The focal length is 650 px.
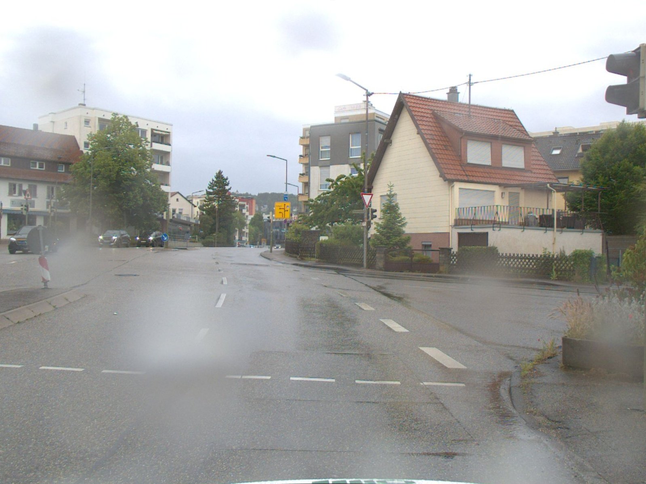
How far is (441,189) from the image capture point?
33198 millimetres

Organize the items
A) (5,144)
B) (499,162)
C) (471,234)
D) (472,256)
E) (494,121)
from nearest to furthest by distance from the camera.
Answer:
1. (472,256)
2. (471,234)
3. (499,162)
4. (494,121)
5. (5,144)

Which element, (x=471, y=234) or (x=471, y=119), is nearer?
(x=471, y=234)

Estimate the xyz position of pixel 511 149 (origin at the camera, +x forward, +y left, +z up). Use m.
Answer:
(35.47, -10.31, 4.85)

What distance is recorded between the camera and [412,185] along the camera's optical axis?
35451mm

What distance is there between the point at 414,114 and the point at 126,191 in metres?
46.2

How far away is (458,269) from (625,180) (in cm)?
1635

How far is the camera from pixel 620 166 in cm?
3940

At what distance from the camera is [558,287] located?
2176 cm

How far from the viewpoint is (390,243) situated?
105ft

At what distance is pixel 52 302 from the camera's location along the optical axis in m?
12.3

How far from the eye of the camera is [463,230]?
105ft

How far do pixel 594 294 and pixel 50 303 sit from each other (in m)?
9.47

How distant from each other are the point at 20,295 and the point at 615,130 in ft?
122

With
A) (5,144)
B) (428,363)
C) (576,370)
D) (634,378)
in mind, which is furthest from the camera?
(5,144)

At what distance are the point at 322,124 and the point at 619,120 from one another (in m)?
30.4

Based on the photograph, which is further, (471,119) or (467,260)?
(471,119)

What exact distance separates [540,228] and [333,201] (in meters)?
15.1

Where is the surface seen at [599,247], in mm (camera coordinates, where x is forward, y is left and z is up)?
(33256, -14153, -242)

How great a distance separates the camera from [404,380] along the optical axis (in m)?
7.07

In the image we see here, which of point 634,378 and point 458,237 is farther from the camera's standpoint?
point 458,237

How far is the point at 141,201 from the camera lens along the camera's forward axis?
71.9 m

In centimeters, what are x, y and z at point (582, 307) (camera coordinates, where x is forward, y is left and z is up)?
(761, -303, -74)
